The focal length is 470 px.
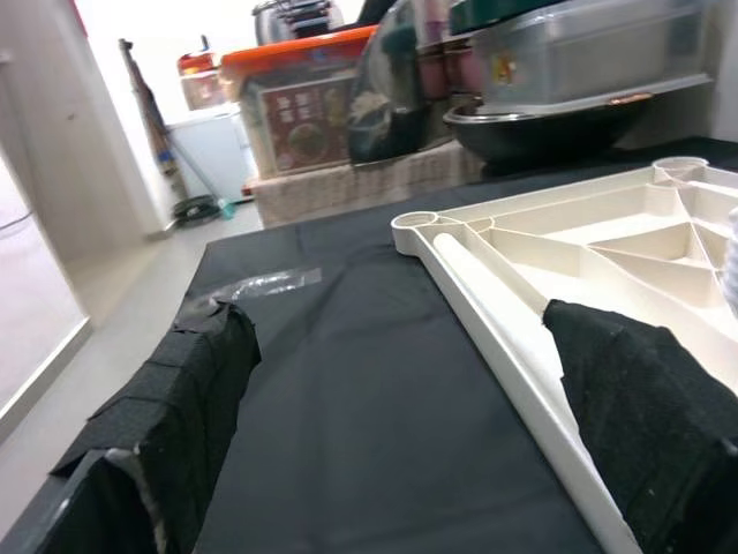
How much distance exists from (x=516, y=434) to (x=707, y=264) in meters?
0.217

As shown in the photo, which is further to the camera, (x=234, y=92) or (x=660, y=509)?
(x=234, y=92)

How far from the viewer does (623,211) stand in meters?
0.489

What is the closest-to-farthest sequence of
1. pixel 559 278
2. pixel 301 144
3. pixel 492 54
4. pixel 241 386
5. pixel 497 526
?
1. pixel 241 386
2. pixel 497 526
3. pixel 559 278
4. pixel 492 54
5. pixel 301 144

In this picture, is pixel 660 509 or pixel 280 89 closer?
pixel 660 509

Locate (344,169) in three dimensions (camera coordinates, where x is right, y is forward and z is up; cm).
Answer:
(-6.4, 105.9, 24.4)

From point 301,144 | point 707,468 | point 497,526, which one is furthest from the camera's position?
point 301,144

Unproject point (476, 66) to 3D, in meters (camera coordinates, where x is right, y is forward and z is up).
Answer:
(0.228, 1.017, 0.460)

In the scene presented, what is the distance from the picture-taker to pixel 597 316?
0.287 ft

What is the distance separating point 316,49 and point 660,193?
2.525 ft

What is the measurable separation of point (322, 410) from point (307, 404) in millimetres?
14

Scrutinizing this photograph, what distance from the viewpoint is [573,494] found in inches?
8.61

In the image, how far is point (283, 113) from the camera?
3.385ft

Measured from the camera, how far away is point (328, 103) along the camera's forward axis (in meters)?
1.030

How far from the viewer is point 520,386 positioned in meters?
0.266

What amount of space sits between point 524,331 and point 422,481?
4.35 inches

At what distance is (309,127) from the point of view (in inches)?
41.20

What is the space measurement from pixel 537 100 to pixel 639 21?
167mm

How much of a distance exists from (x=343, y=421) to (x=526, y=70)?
677 mm

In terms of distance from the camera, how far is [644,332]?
0.254 feet

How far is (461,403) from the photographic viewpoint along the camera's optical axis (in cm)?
29.9

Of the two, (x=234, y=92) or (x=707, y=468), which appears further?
(x=234, y=92)

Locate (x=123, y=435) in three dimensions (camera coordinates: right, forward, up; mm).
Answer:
(-33, 62, -21)
